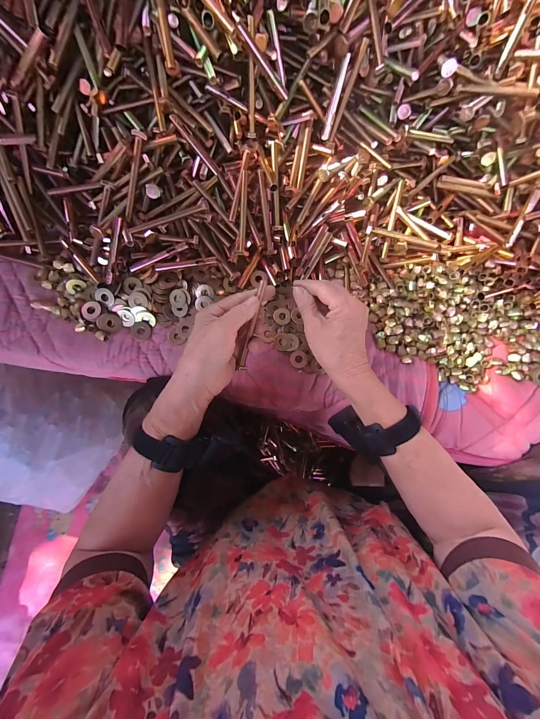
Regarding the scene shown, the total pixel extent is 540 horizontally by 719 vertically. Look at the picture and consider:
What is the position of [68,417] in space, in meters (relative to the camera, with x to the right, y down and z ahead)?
(-0.447, 0.128, 0.604)

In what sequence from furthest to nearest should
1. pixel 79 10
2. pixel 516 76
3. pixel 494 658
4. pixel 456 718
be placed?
pixel 516 76 → pixel 79 10 → pixel 494 658 → pixel 456 718

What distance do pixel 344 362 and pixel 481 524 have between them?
192 millimetres

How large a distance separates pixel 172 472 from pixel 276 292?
0.884 ft

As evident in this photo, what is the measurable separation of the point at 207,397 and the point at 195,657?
19.1cm

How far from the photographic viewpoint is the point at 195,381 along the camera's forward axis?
0.259 m

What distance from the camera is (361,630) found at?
0.195m

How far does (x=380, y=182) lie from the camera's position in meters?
0.403

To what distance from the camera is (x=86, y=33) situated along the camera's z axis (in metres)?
0.318

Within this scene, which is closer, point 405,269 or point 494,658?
point 494,658

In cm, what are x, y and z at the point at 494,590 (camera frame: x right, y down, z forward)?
(17.0, 17.5, 20.6)

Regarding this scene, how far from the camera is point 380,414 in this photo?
11.09 inches

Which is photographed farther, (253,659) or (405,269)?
(405,269)

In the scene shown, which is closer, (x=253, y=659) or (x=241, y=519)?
(x=253, y=659)

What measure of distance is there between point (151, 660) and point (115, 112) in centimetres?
59.2

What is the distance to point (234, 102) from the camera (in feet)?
1.151

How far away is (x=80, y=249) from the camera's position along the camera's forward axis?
366mm

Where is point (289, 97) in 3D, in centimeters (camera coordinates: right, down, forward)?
(2.5, -33.7, 35.0)

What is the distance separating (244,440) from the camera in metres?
0.771

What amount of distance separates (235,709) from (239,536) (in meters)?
0.146

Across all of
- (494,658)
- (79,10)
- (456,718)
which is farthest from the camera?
(79,10)

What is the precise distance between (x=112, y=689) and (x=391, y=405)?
0.979 ft

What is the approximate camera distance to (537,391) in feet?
1.261
